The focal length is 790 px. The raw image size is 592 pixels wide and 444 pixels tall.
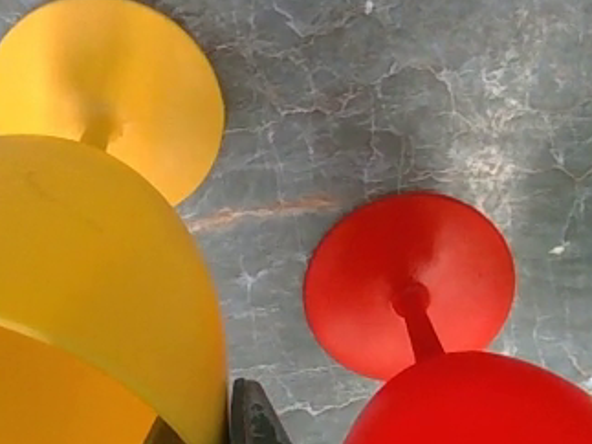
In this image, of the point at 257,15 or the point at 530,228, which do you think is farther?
the point at 530,228

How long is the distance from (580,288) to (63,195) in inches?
8.55

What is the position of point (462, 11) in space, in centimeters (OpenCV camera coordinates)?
(5.0, -6.3, 25.0)

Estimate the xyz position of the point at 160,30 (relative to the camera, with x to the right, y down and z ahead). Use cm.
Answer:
(-4.2, -5.8, 24.4)

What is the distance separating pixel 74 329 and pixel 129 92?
16.4cm

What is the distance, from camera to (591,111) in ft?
0.864

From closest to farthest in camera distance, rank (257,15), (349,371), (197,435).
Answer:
1. (197,435)
2. (257,15)
3. (349,371)

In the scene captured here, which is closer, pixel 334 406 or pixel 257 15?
pixel 257 15

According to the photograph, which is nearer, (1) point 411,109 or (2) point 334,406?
(1) point 411,109

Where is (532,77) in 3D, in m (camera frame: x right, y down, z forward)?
(0.073, -0.044, 0.259)

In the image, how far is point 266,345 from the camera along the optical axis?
29.3 cm

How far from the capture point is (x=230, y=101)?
25.8 centimetres

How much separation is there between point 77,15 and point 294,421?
16.8cm

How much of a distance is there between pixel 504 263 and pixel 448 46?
0.077 m

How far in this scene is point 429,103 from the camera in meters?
0.261

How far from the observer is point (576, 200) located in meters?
0.275

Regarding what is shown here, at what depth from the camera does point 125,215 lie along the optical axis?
0.419ft

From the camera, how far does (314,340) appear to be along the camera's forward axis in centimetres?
29.3

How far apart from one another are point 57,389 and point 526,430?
95 mm

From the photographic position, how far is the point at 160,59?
24.7 cm

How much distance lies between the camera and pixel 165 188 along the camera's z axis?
10.25 inches

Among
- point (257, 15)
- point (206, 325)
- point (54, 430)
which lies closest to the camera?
point (206, 325)
